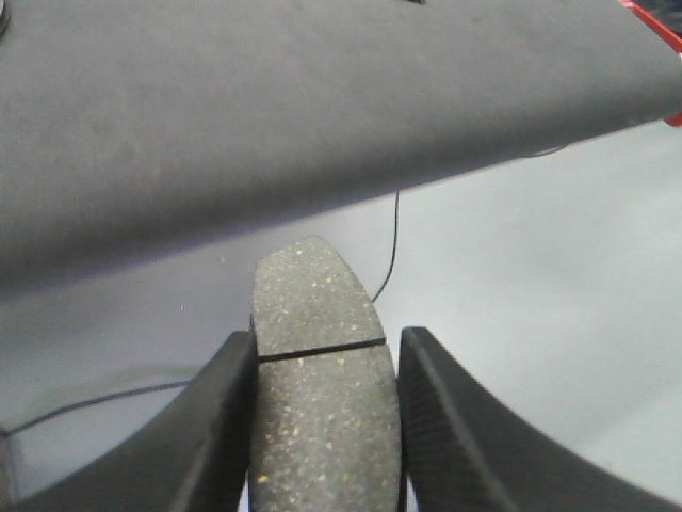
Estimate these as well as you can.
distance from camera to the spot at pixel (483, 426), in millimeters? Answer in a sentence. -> The spot at pixel (483, 426) has a depth from the camera of 76 millimeters.
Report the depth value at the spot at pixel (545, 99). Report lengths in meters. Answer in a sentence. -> The spot at pixel (545, 99) sits 0.627 meters from the camera.
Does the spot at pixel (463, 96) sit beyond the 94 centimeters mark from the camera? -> no
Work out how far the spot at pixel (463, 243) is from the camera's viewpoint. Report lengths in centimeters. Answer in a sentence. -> Along the camera's viewing axis, the spot at pixel (463, 243) is 146.2 centimeters out.
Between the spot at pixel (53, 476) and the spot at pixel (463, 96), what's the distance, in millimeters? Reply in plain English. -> Straight-line distance, the spot at pixel (53, 476) to the spot at pixel (463, 96): 972 millimeters.
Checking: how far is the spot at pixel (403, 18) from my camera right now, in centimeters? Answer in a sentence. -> In camera coordinates, the spot at pixel (403, 18) has a depth of 67.3 centimeters.
